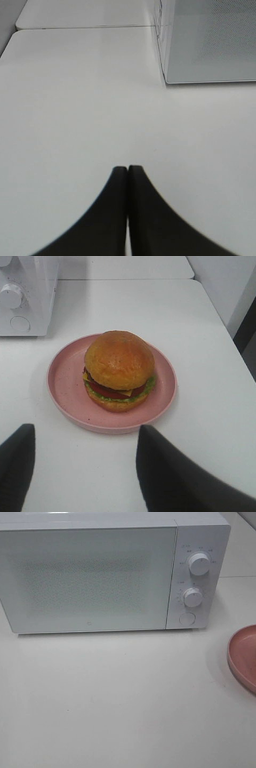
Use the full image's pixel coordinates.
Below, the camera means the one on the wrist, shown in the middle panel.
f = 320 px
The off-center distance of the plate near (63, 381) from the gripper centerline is 0.035 metres to the left.
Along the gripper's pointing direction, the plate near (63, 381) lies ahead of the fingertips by 0.315 metres.
